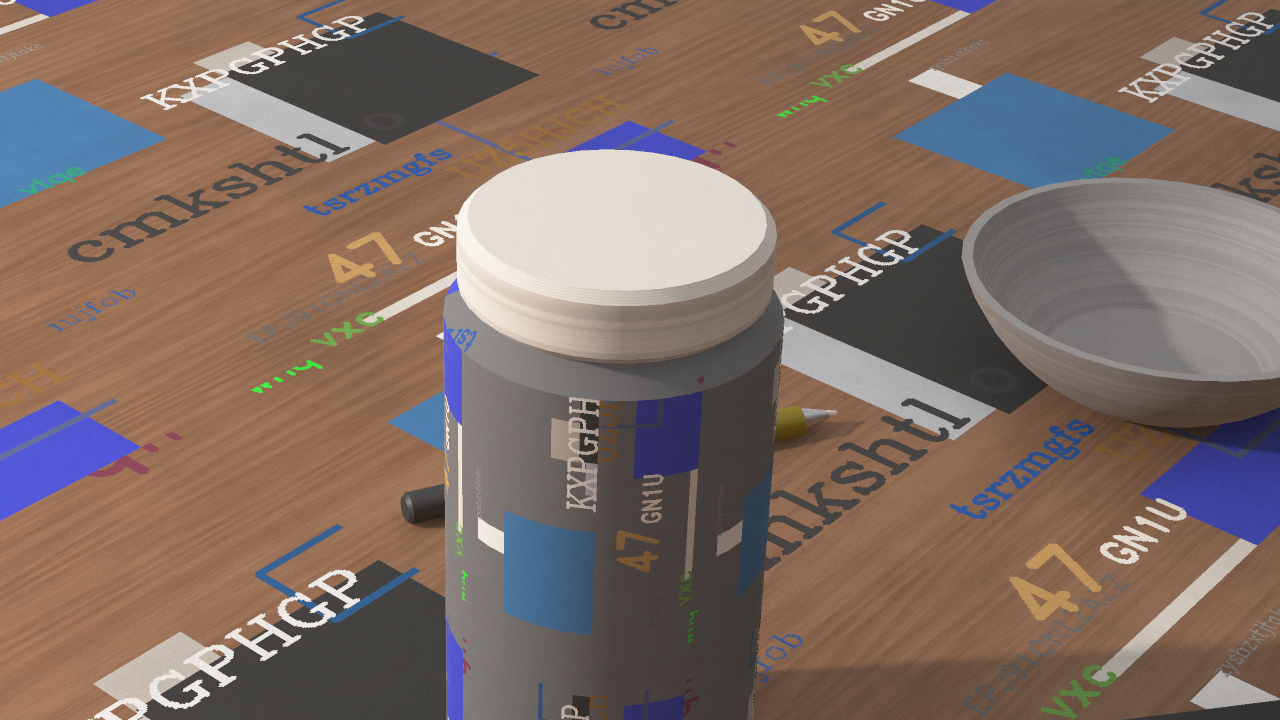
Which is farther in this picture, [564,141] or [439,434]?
[564,141]

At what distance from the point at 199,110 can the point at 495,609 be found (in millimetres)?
371

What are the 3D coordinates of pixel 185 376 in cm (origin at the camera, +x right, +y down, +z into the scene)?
(-12.3, 0.4, 63.7)

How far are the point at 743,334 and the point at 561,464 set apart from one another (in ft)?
0.13

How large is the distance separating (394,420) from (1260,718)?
236 mm

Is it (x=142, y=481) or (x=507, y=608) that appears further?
(x=142, y=481)

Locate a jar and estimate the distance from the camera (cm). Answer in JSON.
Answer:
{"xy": [608, 441], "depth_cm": 42.1}

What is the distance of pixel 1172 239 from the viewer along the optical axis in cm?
68.4

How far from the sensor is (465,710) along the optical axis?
473mm

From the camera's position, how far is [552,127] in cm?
77.6

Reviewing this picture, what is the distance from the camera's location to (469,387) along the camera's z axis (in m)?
0.43

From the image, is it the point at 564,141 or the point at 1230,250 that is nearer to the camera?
the point at 1230,250

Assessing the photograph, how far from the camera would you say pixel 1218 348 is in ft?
2.17

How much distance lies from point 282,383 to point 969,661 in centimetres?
20.6

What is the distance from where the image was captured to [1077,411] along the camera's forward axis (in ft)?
2.09

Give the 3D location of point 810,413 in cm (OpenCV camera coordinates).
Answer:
(4.5, 1.4, 62.0)

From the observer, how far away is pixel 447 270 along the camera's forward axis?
69.2cm

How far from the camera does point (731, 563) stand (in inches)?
17.67
